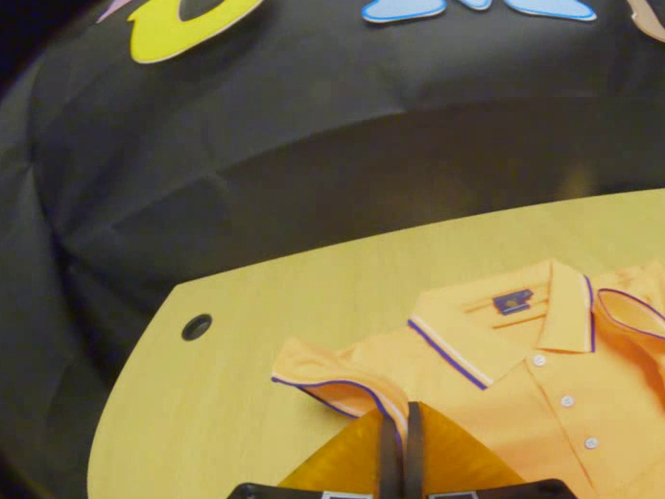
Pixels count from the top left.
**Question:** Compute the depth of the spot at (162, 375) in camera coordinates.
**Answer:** Approximately 0.322 m.

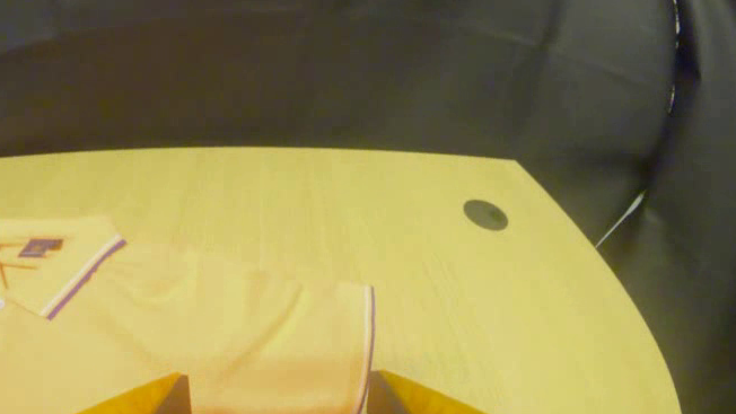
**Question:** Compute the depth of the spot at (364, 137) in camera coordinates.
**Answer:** Approximately 0.460 m.

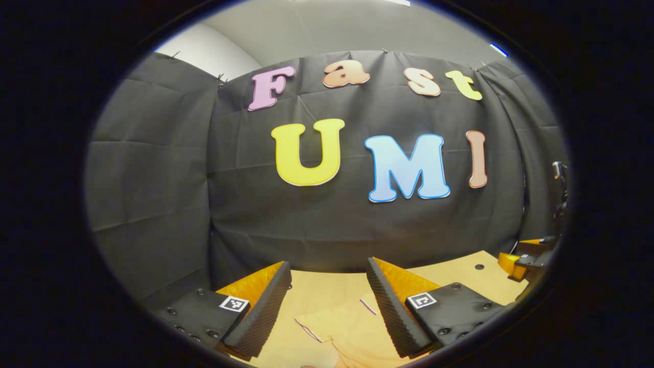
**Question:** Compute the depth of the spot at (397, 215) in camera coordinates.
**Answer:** Approximately 0.553 m.

